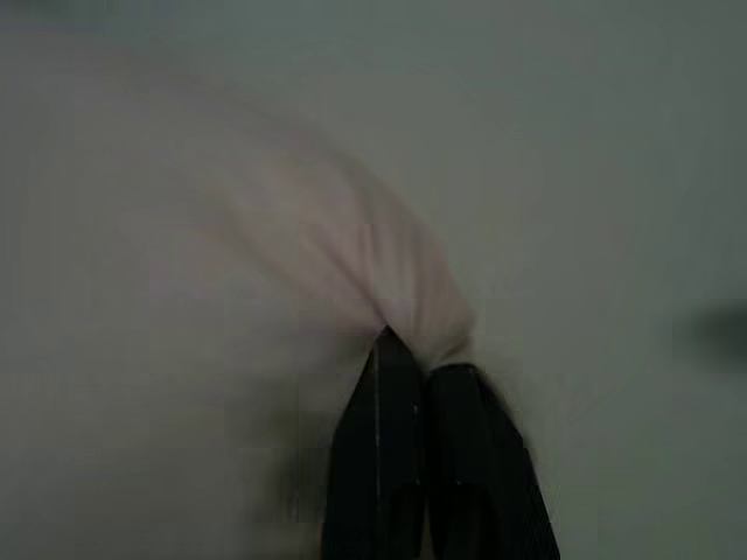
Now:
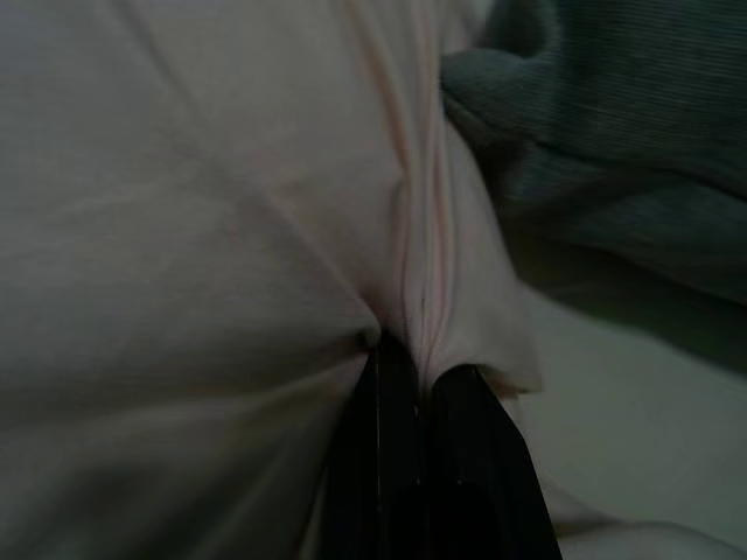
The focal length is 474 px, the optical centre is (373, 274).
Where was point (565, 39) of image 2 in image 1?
out of view
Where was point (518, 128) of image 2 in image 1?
out of view
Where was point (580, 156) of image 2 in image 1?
out of view
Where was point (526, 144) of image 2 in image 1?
out of view
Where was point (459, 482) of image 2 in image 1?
on the gripper
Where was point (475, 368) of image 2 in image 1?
on the gripper
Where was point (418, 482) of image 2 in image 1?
on the gripper
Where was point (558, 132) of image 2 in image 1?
out of view
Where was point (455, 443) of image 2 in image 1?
on the gripper
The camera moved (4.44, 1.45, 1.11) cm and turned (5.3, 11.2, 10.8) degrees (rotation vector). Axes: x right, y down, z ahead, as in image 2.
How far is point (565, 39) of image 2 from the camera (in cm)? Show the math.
Same point in image 1: out of view, so can't triangulate
Estimated depth ≈ 10.6 cm
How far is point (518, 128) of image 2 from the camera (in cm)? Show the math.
Same point in image 1: out of view, so can't triangulate
Estimated depth ≈ 11.2 cm
